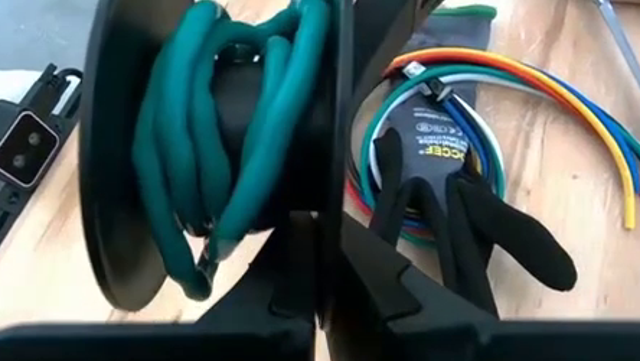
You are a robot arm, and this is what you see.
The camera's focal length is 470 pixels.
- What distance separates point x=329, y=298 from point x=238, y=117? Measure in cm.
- 3.9 centimeters.
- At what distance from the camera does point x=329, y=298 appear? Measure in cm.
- 8.6 centimeters.
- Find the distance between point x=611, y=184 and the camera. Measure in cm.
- 31.3 centimeters.
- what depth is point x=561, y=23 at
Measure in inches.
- 14.2 inches.
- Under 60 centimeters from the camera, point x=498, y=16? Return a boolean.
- True
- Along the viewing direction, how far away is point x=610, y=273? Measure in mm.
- 293 millimeters.
